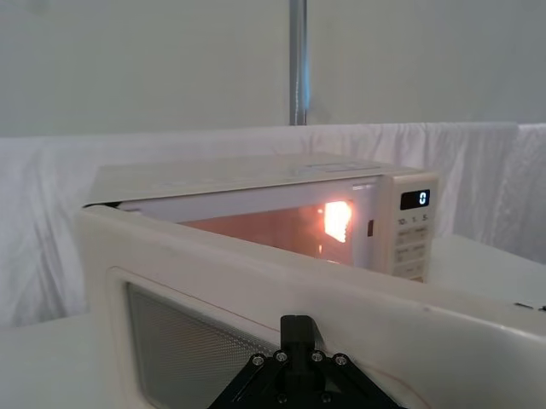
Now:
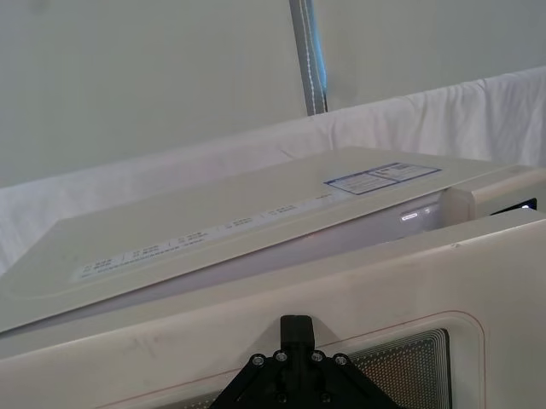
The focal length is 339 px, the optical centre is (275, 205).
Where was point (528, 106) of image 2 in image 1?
[455, 149]
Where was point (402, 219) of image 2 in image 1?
[353, 188]
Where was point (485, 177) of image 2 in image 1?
[403, 172]
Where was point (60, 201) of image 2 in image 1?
[94, 154]
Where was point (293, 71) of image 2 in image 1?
[284, 89]
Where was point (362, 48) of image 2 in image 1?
[340, 82]
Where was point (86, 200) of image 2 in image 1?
[115, 157]
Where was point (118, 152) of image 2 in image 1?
[129, 127]
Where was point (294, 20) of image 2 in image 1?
[291, 49]
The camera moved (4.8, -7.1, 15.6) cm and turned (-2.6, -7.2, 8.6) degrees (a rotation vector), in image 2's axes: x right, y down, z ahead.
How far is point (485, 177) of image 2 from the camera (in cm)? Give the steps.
Same point in image 1: (403, 172)
Lens distortion: small
Without the rotation = (403, 172) rotated by (2.6, 7.2, -8.6) degrees = (447, 131)
Parallax in y = 131 - 177 = -46 px
Pixels from centre = 131 - 205 = -74 px
Depth = (focal length * move down - pixels from centre * move ahead) / parallax = (339 * (-7.1) - (-74) * 15.6) / (-46) = (-2406.9 - (-1154.4)) / (-46) = -1252.5 / (-46) = 27.2 cm
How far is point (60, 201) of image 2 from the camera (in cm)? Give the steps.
Same point in image 1: (94, 154)
Lens distortion: small
Without the rotation = (94, 154) rotated by (2.6, 7.2, -8.6) degrees = (138, 165)
Parallax in x = 138 - 60 = 78 px
Pixels from centre = 138 - 275 = -137 px
Depth = (focal length * move right - pixels from centre * move ahead) / parallax = (339 * 4.8 - (-137) * 15.6) / 78 = (1627.2 - (-2137.2)) / 78 = 3764.4 / 78 = 48.3 cm
